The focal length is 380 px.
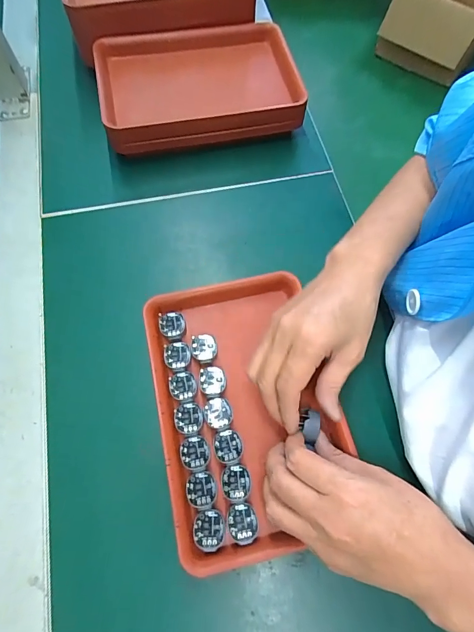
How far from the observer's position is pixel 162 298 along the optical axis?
37.1cm

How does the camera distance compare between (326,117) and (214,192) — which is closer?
(214,192)

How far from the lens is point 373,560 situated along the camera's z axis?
0.246 metres

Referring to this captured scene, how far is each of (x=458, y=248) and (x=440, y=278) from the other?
0.080 feet

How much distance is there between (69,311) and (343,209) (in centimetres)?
32.3

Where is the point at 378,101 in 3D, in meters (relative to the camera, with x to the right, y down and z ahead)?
(0.579, -0.878, 1.540)

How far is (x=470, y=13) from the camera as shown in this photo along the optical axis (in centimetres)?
129.5

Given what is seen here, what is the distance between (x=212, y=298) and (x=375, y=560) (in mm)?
251

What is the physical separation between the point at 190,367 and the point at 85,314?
13.0 cm

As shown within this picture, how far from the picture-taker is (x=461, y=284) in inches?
10.12

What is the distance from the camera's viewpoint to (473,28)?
1331 millimetres

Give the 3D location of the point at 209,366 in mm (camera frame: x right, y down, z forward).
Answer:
(-26, 48, 354)

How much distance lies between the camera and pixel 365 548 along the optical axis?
0.245 m

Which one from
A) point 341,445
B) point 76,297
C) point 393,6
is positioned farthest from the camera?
point 393,6

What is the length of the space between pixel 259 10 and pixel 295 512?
2.469 feet

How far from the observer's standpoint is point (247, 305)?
1.269 feet

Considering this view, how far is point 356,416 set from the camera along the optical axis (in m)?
0.339

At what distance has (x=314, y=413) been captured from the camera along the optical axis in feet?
1.066

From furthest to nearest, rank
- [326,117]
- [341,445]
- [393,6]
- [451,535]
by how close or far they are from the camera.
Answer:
[326,117] > [393,6] > [341,445] > [451,535]

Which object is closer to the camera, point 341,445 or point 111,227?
point 341,445

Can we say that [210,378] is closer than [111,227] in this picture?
Yes

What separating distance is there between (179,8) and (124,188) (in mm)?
232

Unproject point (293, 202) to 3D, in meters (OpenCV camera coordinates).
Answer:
(0.067, -0.135, 0.447)
